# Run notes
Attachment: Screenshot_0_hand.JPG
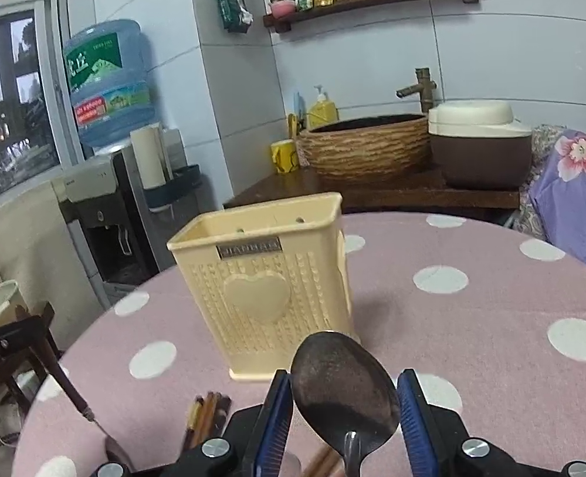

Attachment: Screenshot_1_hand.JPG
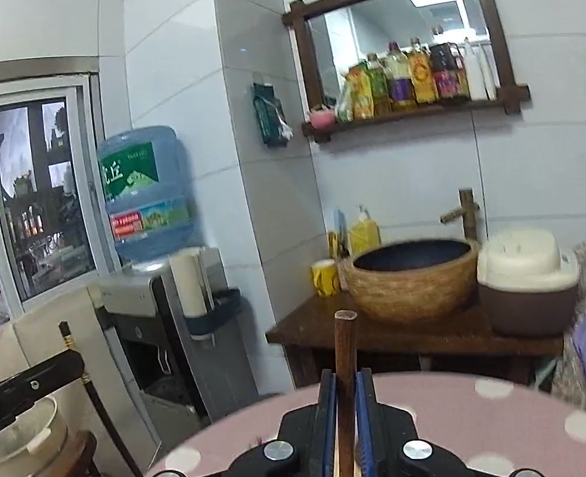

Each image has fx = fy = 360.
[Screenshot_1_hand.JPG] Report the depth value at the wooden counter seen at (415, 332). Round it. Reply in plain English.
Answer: Along the camera's viewing axis, the wooden counter seen at (415, 332) is 79 cm out.
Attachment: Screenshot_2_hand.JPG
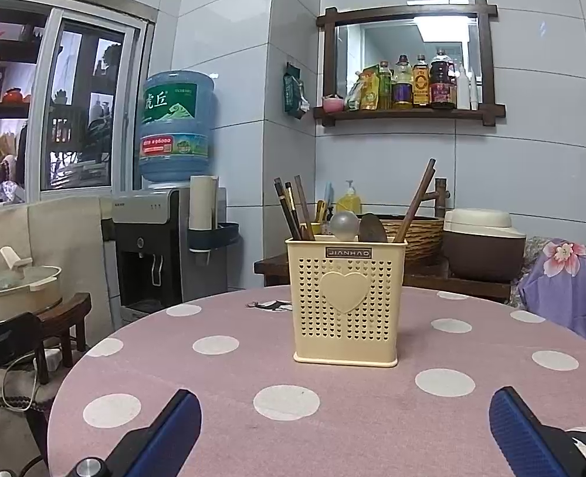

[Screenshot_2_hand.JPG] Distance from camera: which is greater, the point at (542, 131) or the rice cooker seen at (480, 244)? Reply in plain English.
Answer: Of the point at (542, 131) and the rice cooker seen at (480, 244), the one farther from the camera is the point at (542, 131).
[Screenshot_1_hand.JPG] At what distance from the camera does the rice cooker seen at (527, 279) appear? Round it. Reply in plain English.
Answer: The rice cooker seen at (527, 279) lies at roughly 59 cm from the camera.
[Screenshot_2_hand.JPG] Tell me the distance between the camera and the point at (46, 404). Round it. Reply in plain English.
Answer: From the lens, the point at (46, 404) is about 52 cm away.
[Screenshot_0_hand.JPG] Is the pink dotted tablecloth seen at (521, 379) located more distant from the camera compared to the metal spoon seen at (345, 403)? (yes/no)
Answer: Yes.
